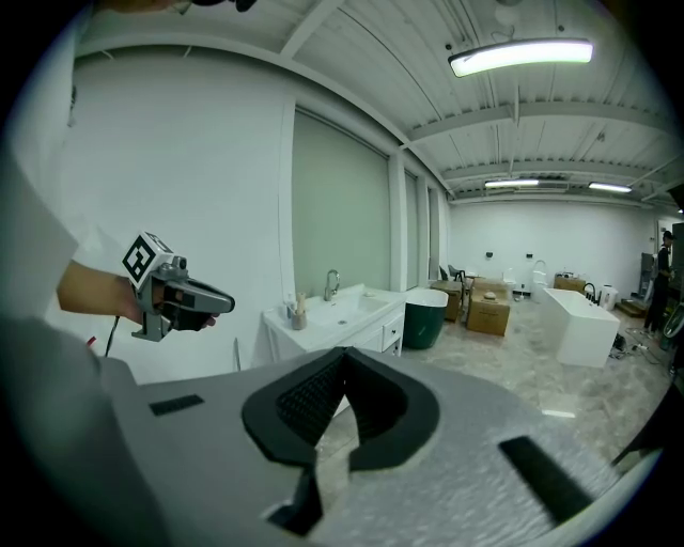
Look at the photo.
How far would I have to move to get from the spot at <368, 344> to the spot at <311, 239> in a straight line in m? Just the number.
0.94
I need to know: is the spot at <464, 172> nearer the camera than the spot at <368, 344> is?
nope
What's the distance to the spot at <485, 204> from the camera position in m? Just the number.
3.42
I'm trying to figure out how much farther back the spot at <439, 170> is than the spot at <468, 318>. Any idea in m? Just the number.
0.93
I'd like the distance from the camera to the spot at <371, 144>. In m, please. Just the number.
1.83
